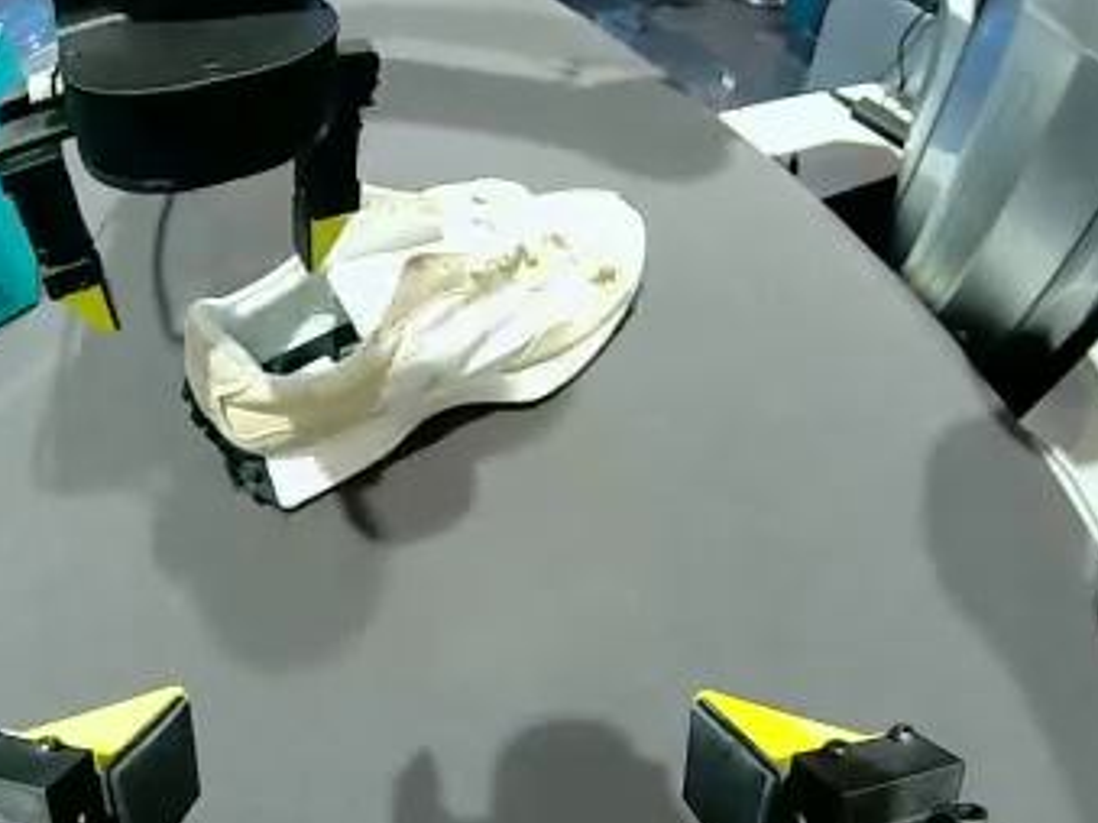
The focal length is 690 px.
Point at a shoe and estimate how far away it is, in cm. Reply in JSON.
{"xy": [468, 302], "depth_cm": 33.9}
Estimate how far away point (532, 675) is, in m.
0.325
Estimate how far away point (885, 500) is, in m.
0.360
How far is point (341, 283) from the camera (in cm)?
34.2
